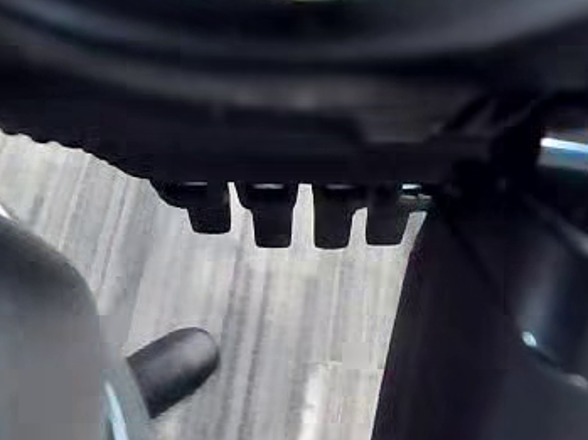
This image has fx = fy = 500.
(1) distance from camera to point (455, 54) in metres?
Solution: 0.05m
(2) What's the difference between how far point (406, 203) is and how far point (145, 31) is from the camera in metres?
Solution: 0.05m
(3) How far would I have to move to get from point (145, 31) to point (548, 113) in a straight line in metres?
Solution: 0.04m
